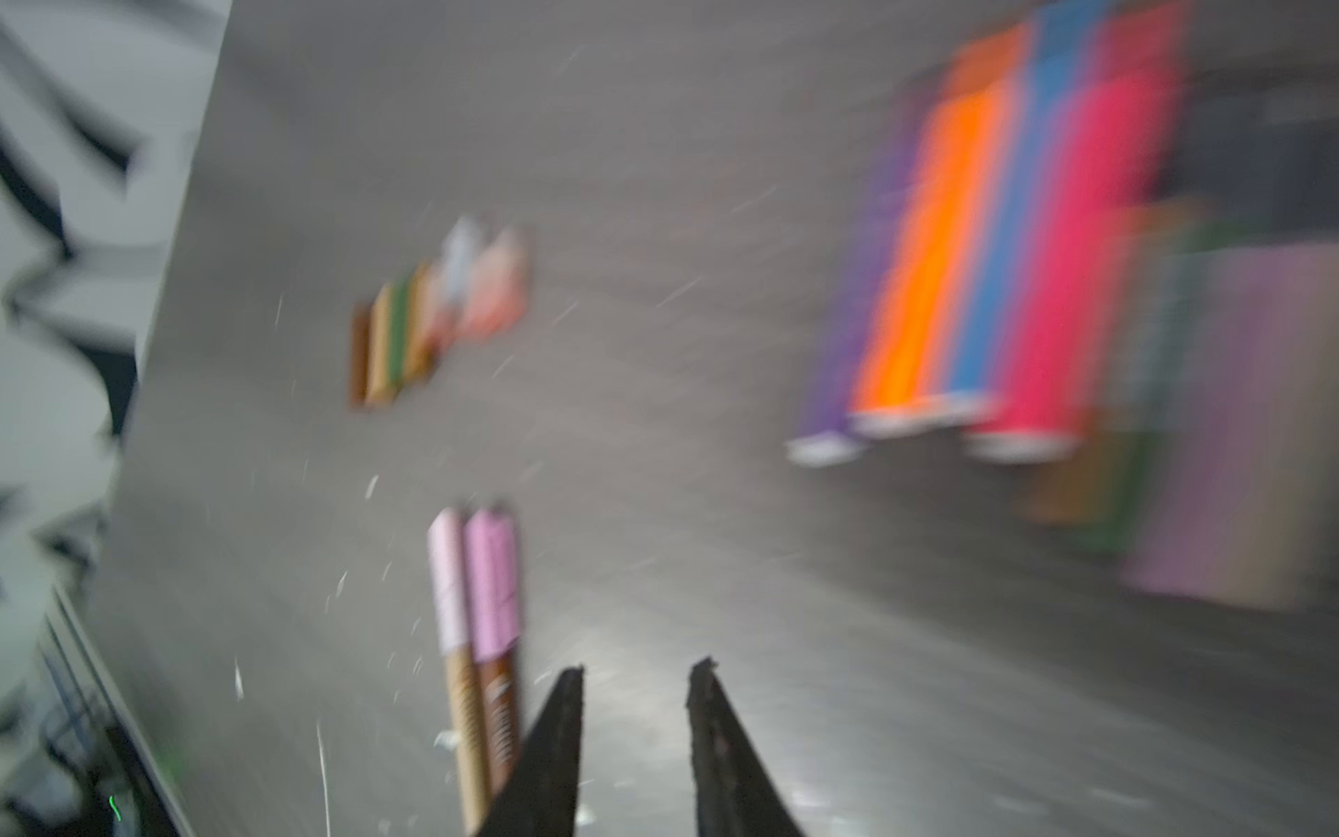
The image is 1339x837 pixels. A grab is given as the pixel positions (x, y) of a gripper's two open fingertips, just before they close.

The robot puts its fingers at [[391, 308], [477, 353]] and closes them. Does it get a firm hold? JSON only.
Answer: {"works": false, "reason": "finger_hits_object"}

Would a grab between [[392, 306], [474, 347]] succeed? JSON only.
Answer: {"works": false, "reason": "too_narrow"}

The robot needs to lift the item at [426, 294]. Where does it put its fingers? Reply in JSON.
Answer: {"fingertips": [[423, 260], [438, 394]]}

